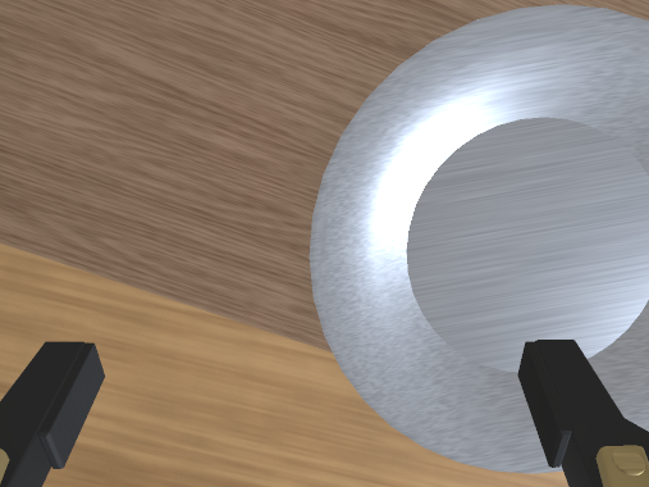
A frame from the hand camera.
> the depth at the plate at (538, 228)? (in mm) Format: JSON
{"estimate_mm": 317}
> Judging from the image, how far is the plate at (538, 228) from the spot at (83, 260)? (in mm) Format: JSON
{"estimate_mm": 251}
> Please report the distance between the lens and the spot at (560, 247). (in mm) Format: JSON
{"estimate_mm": 318}
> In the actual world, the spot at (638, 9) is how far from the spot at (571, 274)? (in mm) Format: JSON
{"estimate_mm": 143}
